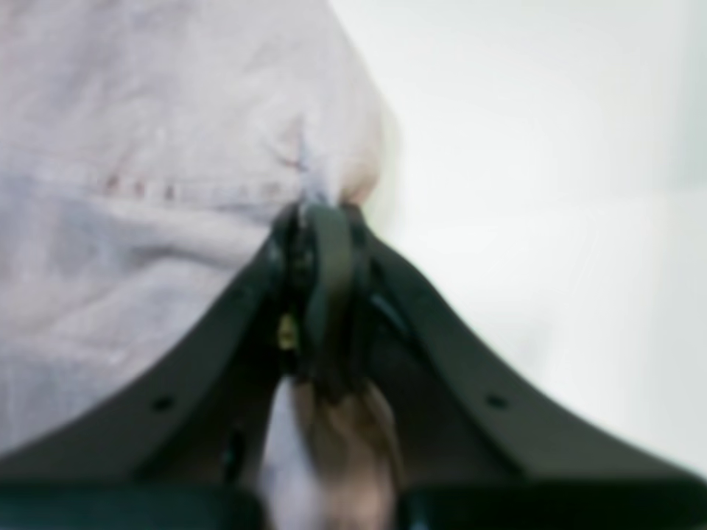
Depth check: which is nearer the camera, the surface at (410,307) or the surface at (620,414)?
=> the surface at (410,307)
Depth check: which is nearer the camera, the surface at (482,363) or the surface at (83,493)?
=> the surface at (83,493)
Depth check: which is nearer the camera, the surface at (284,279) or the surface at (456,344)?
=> the surface at (456,344)
